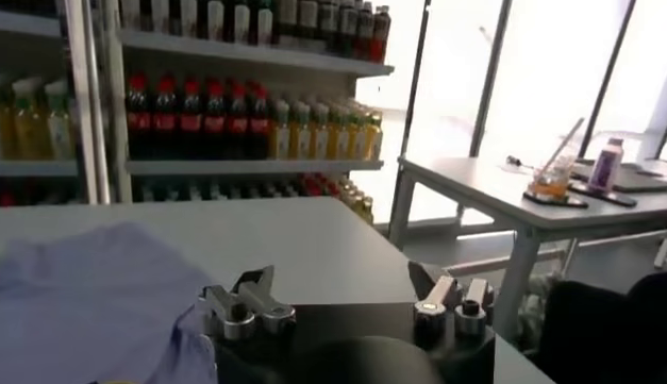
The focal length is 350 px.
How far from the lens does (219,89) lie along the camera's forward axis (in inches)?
42.75

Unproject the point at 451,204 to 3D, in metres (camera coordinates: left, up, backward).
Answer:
(-0.851, -0.092, -2.534)

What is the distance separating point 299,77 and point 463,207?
163.3cm

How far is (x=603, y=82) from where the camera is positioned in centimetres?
257.8

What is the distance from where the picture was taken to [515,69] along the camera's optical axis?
2225 millimetres

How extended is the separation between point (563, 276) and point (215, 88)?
1616mm

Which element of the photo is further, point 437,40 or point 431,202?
point 431,202

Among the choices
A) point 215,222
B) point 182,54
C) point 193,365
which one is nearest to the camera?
point 193,365

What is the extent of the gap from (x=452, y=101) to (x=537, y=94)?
72.7cm

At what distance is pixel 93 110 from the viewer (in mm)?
856

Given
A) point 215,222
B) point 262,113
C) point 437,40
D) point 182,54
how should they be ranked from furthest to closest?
point 437,40, point 182,54, point 262,113, point 215,222

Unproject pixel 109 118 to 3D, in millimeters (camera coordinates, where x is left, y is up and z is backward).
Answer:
(611, 200, -958)

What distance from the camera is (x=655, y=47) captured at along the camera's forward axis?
8.873 ft

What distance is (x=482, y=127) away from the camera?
2227 millimetres

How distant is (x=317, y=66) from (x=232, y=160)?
1.376 feet

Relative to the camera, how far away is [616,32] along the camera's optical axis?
2490 mm

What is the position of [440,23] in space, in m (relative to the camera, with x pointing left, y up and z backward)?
(-0.582, 0.910, -1.909)

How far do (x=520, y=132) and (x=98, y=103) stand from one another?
2.442 m

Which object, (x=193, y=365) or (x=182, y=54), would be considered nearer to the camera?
(x=193, y=365)

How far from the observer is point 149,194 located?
3.873ft

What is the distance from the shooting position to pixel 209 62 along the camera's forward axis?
1.319m

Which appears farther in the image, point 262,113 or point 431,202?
point 431,202

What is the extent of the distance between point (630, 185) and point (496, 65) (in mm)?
1238
